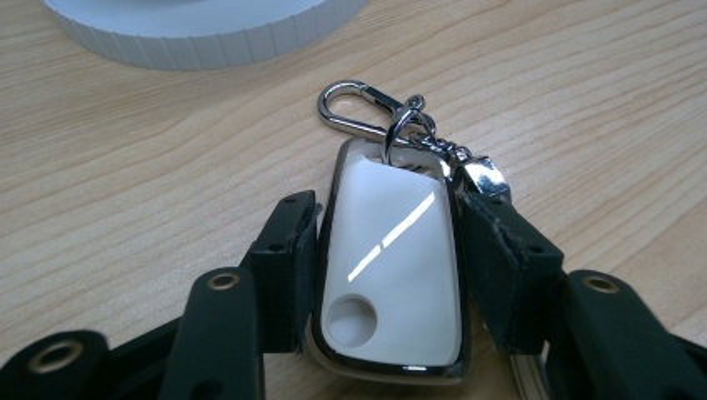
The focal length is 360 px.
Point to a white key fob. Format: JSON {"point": [387, 267]}
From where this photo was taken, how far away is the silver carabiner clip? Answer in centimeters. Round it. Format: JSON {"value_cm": 14}
